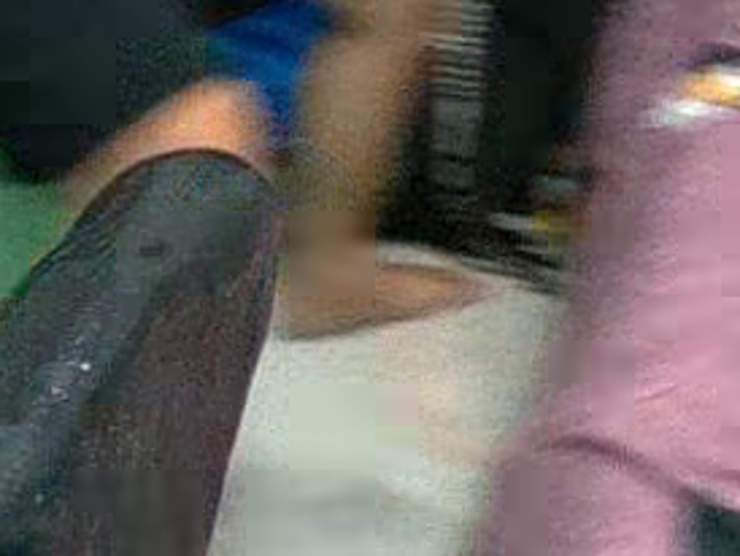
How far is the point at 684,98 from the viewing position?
0.859 meters

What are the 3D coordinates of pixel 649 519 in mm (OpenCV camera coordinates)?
(130, 113, 512)

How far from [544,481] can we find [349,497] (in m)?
0.482

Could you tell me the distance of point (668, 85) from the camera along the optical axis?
2.955 feet

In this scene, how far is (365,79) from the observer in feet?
3.212

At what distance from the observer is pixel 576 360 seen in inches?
25.49

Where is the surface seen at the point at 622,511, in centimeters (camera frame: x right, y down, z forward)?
(11.9, 11.1, 52.1)

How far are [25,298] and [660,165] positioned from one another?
2.488ft

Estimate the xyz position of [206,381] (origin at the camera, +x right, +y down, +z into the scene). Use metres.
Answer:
(-0.012, 0.008, 0.088)

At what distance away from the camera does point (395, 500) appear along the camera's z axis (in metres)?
1.023

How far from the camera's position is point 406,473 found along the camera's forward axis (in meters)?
1.046

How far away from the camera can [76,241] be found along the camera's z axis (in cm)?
8.4

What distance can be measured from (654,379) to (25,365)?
21.47 inches

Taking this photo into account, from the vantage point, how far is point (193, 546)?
0.090 metres

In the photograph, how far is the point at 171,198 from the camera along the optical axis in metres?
0.090
